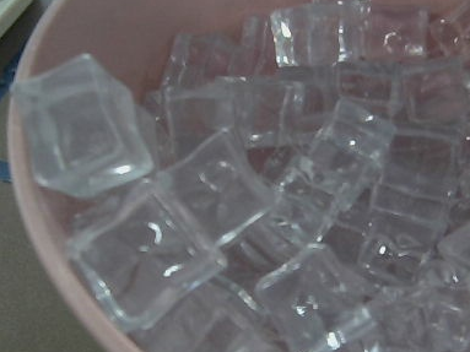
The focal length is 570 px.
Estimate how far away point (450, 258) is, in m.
0.16
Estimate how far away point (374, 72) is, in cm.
21.5
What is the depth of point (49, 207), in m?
0.13
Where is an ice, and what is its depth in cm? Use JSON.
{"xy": [73, 162], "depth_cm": 13.7}
